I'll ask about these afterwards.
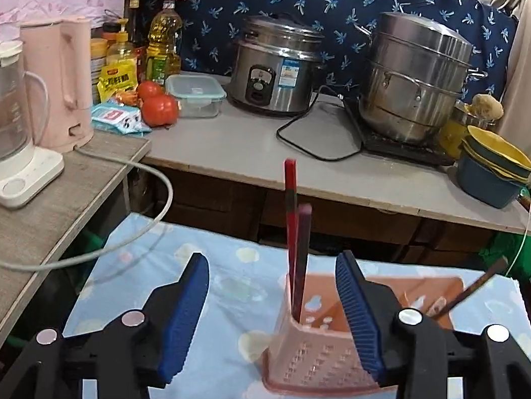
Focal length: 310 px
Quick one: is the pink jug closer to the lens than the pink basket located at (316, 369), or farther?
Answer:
Farther
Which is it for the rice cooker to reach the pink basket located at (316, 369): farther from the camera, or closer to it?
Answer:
Closer
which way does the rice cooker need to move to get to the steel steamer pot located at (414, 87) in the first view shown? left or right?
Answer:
Right
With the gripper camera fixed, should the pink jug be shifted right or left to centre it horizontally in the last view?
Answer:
Right
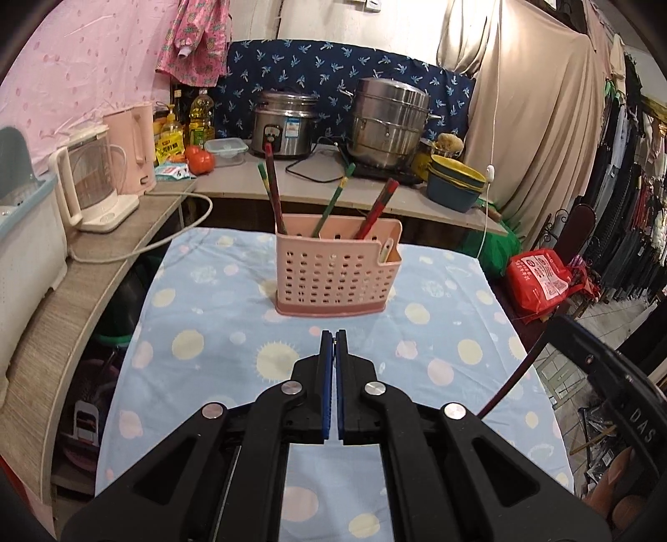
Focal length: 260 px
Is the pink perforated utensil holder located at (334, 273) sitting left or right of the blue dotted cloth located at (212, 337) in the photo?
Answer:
Right
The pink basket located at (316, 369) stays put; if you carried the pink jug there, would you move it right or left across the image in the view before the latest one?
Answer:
Right
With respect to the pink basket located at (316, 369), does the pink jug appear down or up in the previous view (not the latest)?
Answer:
Up
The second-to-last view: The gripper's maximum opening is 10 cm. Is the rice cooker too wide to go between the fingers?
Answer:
Yes
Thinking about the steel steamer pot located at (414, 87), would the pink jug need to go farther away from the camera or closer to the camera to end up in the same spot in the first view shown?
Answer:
Farther
